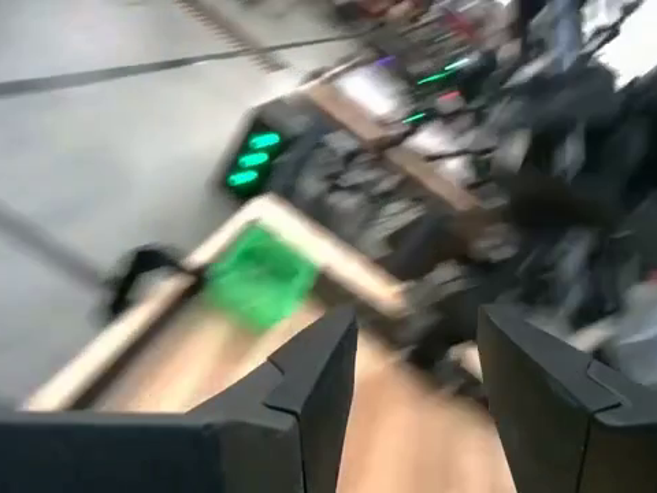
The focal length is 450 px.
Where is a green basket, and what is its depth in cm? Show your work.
Location: (262, 274)
Opposite edges: (223, 255), (296, 308)
Span in the image = sqrt((296 - 223)**2 + (308 - 255)**2) = 90 px
Actual span ~ 13.1 cm
Depth = focal length * actual span / span in the image = 450 * 13.1 / 90 = 65.5 cm
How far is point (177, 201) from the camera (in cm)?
204.0
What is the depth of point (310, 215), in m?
2.462
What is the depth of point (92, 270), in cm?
150.6
